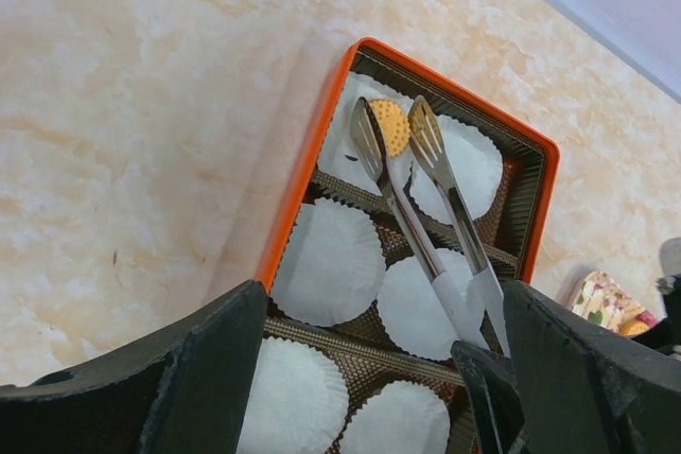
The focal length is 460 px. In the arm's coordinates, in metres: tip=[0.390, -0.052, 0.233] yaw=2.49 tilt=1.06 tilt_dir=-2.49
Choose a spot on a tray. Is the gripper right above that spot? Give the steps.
Tray: at (354, 344)
Spot straight below the gripper: (263, 292)
Error right in the picture ~ 0.056 m
Error up in the picture ~ -0.037 m
Picture right, in the arm's axes = (cos(yaw), sin(yaw)) = (cos(2.49), sin(2.49)) = (-0.795, 0.606)
Picture up, in the arm's axes = (-sin(yaw), cos(yaw)) = (-0.606, -0.795)
Move = error right * picture right + error up * picture up = 0.056 * (-0.795, 0.606) + (-0.037) * (-0.606, -0.795) = (-0.022, 0.063) m
Goal = tip + move = (0.390, -0.052) + (-0.022, 0.063) = (0.368, 0.011) m
Length of the move = sqrt((-0.022)**2 + 0.063**2) = 0.067 m
Lined up (within 0.02 m)? 0.067 >= 0.02, so no
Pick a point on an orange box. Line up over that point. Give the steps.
Orange box: at (511, 228)
Spot straight below the gripper: (263, 292)
Error right in the picture ~ 0.209 m
Error up in the picture ~ 0.055 m
Picture right, in the arm's axes = (cos(yaw), sin(yaw)) = (cos(2.49), sin(2.49)) = (-0.795, 0.606)
Picture up, in the arm's axes = (-sin(yaw), cos(yaw)) = (-0.606, -0.795)
Move = error right * picture right + error up * picture up = 0.209 * (-0.795, 0.606) + 0.055 * (-0.606, -0.795) = (-0.199, 0.083) m
Goal = tip + move = (0.390, -0.052) + (-0.199, 0.083) = (0.191, 0.031) m
Length of the move = sqrt((-0.199)**2 + 0.083**2) = 0.216 m
Already lined up (within 0.02 m)? 0.216 >= 0.02, so no
